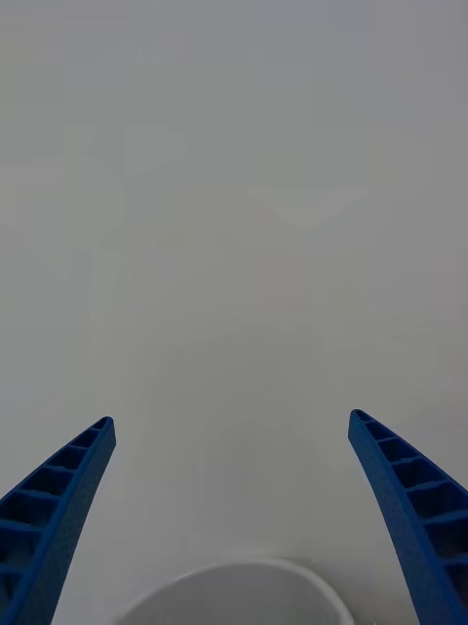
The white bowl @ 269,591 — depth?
about 278 mm
